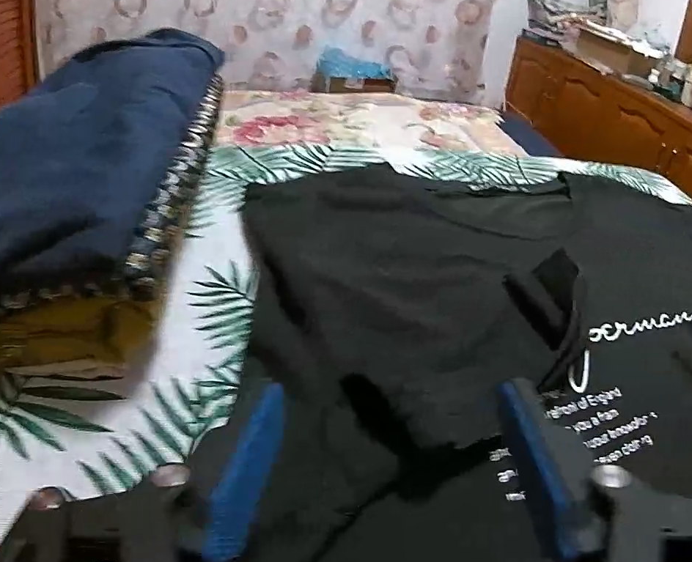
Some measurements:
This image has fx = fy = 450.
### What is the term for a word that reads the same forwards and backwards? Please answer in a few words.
A palindrome

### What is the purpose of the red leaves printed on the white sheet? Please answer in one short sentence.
The leaves printed on the white sheet are green rather than red, and they appear to be decorative.

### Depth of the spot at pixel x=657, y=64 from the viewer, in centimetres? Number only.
139.8

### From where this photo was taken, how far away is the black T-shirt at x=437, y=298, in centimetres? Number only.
23.6

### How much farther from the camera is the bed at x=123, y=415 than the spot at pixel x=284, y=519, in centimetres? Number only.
2.9

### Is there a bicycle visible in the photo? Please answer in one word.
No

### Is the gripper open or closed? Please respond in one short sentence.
The gripper is open, with its two fingers apart.

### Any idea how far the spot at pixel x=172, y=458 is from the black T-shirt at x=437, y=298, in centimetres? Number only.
15.2

